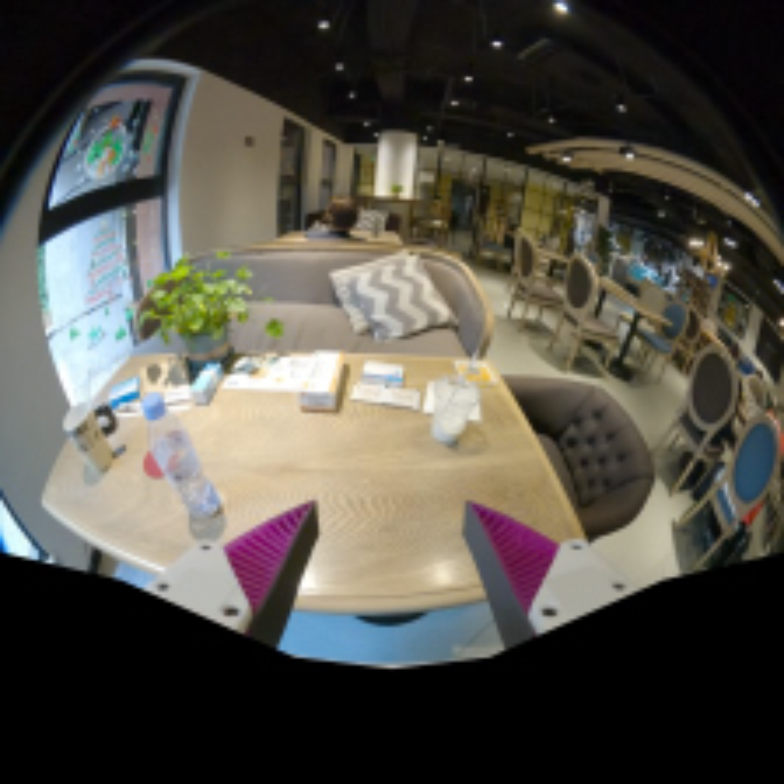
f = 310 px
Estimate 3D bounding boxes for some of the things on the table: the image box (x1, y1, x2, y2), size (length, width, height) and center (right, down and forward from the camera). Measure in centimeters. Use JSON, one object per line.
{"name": "clear plastic bottle", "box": [144, 392, 224, 539], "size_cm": [6.7, 5.6, 21.5], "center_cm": [-28.1, 11.5, 32.5]}

